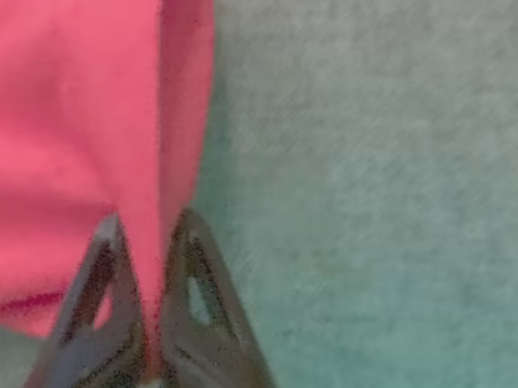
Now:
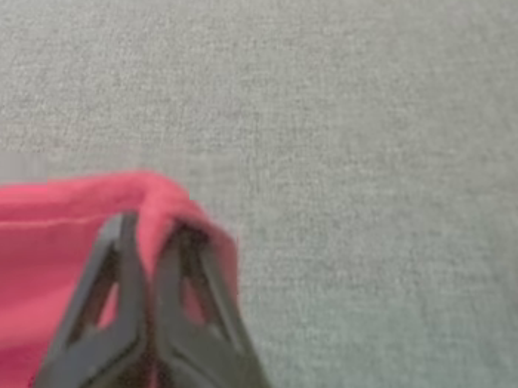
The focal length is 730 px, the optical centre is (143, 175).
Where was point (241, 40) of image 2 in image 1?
out of view
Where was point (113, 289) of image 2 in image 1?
on the gripper
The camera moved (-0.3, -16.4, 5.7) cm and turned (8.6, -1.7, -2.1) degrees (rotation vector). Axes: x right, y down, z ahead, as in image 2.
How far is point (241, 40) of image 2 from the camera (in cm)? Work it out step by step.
Same point in image 1: out of view, so can't triangulate
Depth: about 26.7 cm
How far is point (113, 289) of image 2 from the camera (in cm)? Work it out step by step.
Same point in image 1: it moves with the camera, so can't triangulate
Depth: about 9.1 cm
